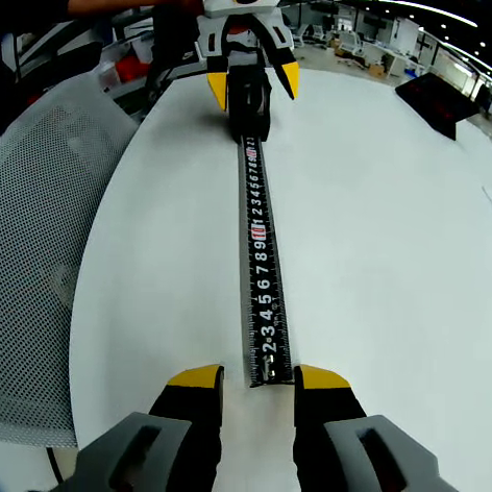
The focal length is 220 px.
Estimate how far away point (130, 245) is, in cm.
16.8
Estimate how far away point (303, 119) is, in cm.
25.3
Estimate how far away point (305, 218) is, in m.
0.176
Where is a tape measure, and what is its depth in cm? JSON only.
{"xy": [269, 355], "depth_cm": 12.1}
